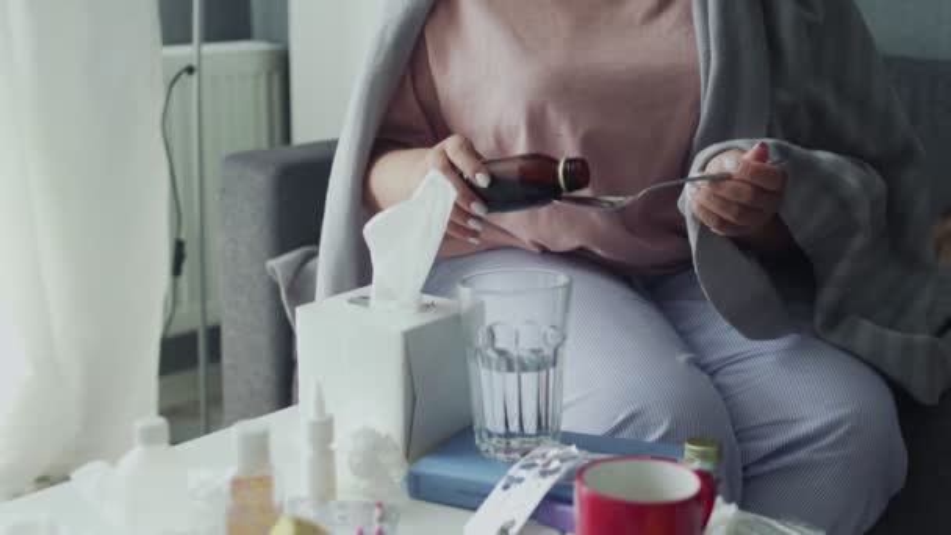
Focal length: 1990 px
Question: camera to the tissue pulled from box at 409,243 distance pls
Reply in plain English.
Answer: The scene depth at the tissue pulled from box at 409,243 is 1.45 m.

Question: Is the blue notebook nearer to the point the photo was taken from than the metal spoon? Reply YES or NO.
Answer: YES

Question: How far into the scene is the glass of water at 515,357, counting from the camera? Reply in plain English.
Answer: The glass of water at 515,357 sits 1.41 m from the camera.

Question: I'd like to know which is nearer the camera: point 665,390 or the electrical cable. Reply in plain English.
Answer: Of point 665,390 and the electrical cable, the lower depth value goes to point 665,390.

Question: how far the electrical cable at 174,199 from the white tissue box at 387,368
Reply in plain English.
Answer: A straight line from the electrical cable at 174,199 to the white tissue box at 387,368 would be 1.21 m long.

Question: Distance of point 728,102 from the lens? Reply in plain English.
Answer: Relative to the camera, point 728,102 sits at a depth of 1.74 m.

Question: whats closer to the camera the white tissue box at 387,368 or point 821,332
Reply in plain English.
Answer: From the camera's viewpoint, the closer of the white tissue box at 387,368 and point 821,332 is the white tissue box at 387,368.

